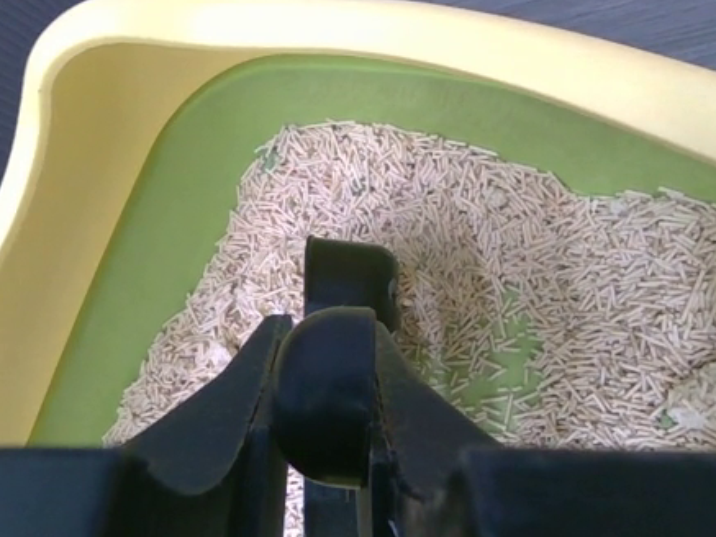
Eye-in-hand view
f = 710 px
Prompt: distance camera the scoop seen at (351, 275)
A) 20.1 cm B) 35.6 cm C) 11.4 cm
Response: A

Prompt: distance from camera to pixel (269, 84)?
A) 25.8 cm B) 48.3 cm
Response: A

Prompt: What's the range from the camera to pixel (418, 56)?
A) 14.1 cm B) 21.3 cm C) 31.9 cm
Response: A

